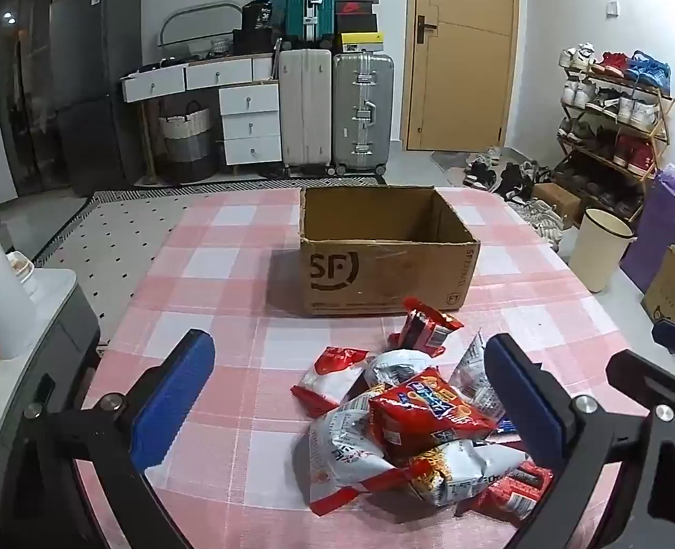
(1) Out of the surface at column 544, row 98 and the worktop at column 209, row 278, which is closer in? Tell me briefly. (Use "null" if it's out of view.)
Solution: Closer: the worktop at column 209, row 278
